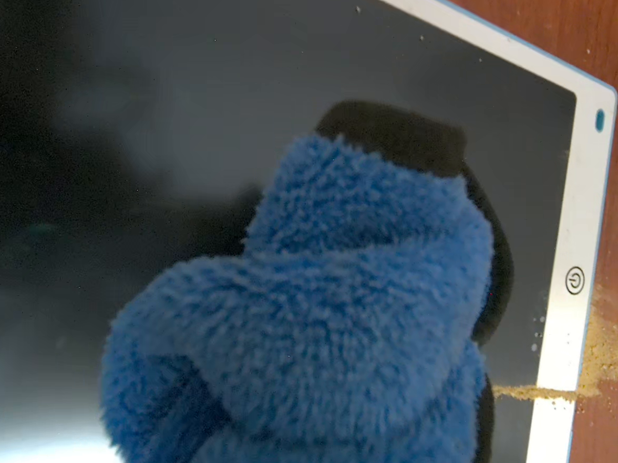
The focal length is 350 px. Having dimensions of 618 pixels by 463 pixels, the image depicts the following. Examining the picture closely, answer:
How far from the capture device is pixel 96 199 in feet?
0.36

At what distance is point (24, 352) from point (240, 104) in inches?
3.44

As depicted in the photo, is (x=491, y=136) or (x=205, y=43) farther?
(x=491, y=136)

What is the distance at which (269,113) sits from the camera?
12.2 cm

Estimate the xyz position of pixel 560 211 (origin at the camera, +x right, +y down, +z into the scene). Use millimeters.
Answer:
(123, -9, 157)

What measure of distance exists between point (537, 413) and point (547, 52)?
0.16m

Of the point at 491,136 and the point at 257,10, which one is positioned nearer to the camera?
the point at 257,10

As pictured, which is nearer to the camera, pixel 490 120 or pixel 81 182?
pixel 81 182

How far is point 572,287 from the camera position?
157 mm

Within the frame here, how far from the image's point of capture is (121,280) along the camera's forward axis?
0.11m

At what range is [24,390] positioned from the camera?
0.10 m

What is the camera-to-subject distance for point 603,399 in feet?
0.56

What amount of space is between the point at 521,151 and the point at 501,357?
0.289 ft

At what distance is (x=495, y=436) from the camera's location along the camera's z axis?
0.15m

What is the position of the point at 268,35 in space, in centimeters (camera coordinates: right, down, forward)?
(-1.2, -6.0, 12.2)

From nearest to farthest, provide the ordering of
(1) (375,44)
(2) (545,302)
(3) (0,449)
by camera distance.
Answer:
1. (3) (0,449)
2. (1) (375,44)
3. (2) (545,302)

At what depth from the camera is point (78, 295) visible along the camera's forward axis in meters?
0.11

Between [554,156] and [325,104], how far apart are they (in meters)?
0.12

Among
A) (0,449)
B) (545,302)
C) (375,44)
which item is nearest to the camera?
(0,449)

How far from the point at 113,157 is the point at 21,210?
2.5 centimetres

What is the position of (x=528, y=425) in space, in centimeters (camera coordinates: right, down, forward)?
(10.5, 8.7, 15.2)

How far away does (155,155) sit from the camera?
113 mm
